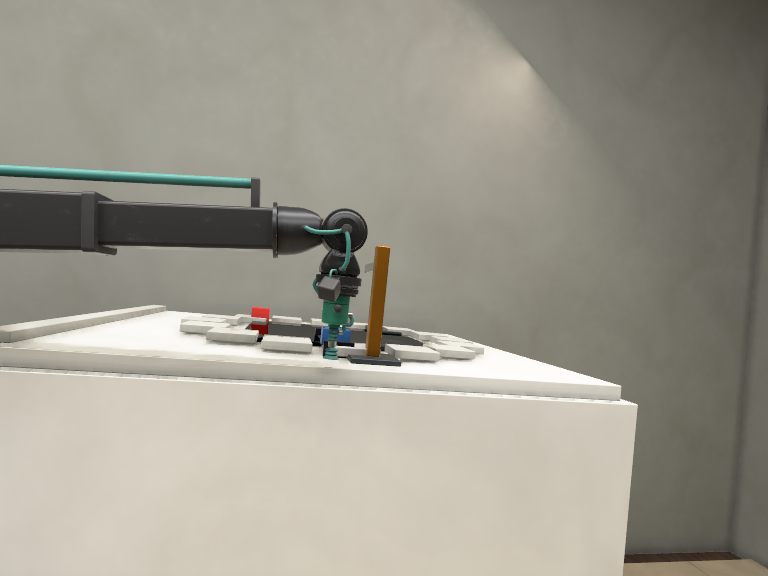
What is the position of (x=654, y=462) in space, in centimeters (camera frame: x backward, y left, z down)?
(-205.6, -123.7, 79.8)

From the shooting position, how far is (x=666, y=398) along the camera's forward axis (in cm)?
206.9

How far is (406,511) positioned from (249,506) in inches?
9.53

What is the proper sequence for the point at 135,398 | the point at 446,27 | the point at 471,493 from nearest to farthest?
the point at 135,398 → the point at 471,493 → the point at 446,27

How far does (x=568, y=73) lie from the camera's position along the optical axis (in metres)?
1.96

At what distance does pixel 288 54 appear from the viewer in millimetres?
1704

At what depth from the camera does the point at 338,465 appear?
0.69 metres

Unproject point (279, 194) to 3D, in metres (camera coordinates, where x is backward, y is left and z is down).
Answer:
(-1.699, 0.395, -0.353)

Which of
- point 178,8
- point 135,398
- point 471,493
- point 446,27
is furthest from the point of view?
point 446,27

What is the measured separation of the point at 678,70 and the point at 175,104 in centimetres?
218.7

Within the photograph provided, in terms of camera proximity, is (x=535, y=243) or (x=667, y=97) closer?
(x=535, y=243)

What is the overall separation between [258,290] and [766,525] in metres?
2.43

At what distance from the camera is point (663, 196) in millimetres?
2061

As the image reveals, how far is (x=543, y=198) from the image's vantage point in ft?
6.34

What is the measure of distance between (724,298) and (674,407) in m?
0.57

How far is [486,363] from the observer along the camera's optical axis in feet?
3.12

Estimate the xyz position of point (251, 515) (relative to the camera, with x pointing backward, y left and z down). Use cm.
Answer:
(-66.5, 19.6, 33.6)

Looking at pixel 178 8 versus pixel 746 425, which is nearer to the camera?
pixel 178 8

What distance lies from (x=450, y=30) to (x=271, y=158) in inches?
35.80

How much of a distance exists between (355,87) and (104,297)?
1.21m

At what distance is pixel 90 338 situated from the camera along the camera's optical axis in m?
0.76

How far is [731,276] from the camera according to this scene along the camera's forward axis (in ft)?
7.03

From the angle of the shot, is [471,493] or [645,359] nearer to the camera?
[471,493]
